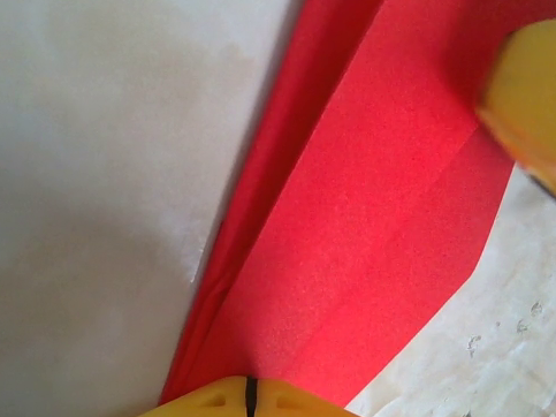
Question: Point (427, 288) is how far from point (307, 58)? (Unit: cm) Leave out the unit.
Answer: 7.5

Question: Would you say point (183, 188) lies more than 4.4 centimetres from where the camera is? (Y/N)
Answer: Y

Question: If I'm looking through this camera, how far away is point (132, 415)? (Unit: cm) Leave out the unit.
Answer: 7.7

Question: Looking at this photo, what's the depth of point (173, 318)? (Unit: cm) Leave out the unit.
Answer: 7.7

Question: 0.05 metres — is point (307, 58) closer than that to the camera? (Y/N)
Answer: N

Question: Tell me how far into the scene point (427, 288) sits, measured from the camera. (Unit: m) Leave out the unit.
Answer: 0.124

